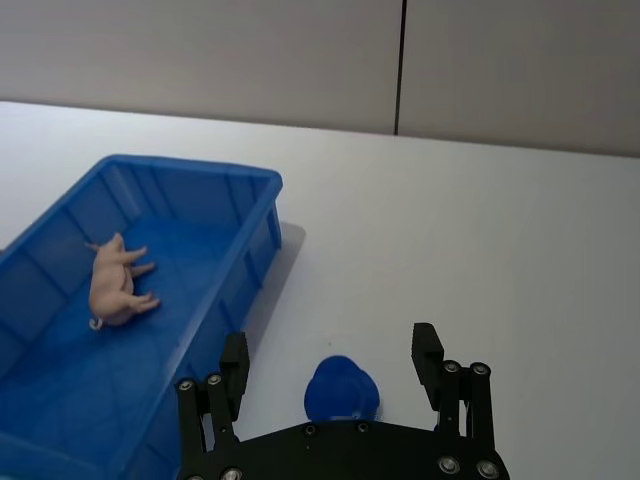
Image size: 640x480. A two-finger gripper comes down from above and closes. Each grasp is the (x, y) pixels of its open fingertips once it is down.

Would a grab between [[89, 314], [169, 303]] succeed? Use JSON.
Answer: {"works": true}

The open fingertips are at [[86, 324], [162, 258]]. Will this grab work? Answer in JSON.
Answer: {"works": true}

